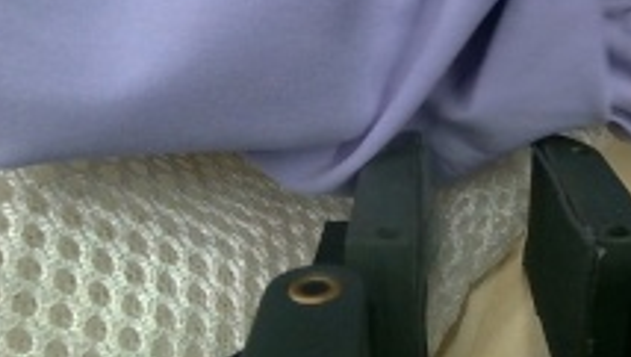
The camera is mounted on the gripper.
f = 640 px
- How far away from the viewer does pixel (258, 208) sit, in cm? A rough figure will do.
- Its depth is about 10 centimetres.
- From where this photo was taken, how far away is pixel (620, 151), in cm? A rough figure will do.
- Roughly 12 centimetres from the viewpoint.
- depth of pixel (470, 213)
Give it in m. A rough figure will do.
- About 0.10 metres.
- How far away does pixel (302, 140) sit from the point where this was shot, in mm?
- 85 millimetres, roughly.
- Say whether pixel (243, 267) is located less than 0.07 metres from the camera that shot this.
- no
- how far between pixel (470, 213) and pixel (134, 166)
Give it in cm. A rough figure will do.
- About 5 centimetres apart.
